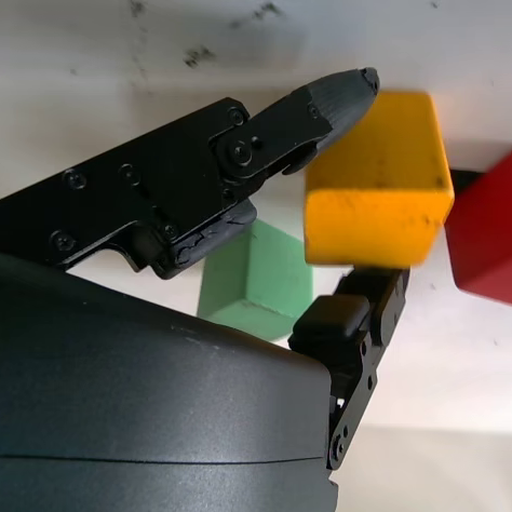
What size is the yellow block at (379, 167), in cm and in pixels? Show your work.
Real span ~ 6.6 cm
Edge pixels: (376, 266), (383, 91)
Span in the image = sqrt((383 - 376)**2 + (266 - 91)**2) = 175 px
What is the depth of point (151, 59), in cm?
14.7
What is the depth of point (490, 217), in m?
0.18
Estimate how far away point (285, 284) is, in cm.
22.2
